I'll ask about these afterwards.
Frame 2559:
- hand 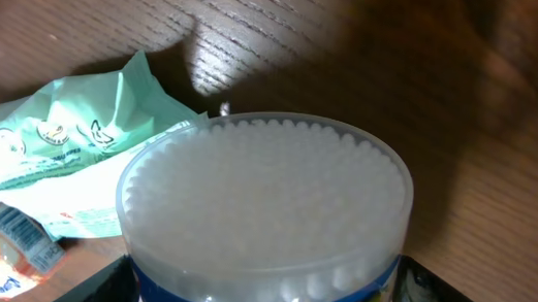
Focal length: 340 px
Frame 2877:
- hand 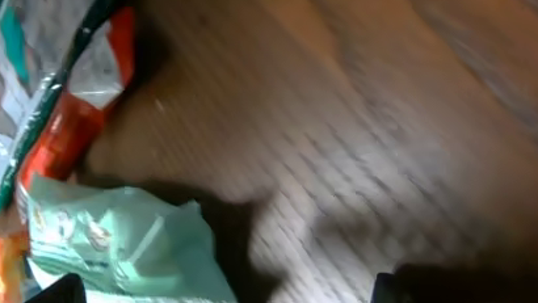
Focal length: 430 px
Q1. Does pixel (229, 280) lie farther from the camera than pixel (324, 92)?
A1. Yes.

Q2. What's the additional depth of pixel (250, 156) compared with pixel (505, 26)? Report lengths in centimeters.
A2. By about 4.2 cm.

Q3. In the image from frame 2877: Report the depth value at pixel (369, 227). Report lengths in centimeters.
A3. I'd say 10.2 cm.

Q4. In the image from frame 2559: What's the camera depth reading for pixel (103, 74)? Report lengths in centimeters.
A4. Maybe 12.4 cm.

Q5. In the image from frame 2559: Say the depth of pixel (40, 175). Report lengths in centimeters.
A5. That's 13.6 cm.

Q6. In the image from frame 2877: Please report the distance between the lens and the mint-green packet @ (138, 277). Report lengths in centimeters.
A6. The depth is 11.6 cm.

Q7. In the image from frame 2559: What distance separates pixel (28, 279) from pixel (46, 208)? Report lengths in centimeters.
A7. I'd say 6.5 cm.

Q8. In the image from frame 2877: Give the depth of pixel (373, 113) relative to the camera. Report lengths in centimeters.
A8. I'd estimate 10.1 cm.

